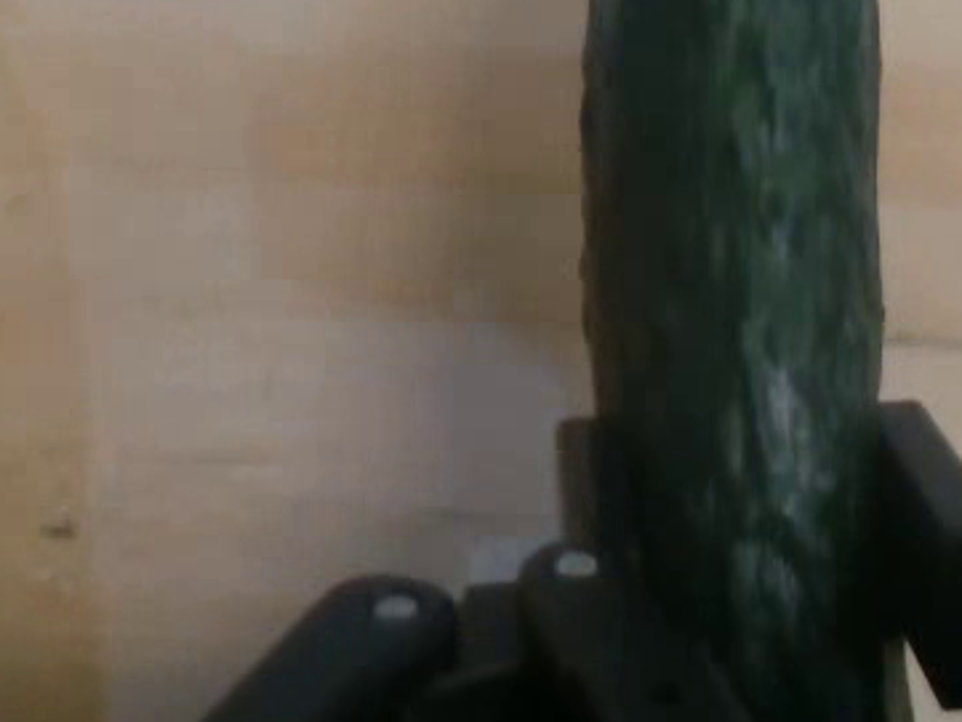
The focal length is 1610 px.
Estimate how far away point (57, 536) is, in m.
0.257
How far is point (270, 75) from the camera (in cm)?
27.4
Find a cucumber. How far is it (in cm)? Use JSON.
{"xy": [734, 315], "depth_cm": 16.0}
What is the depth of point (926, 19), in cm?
27.6
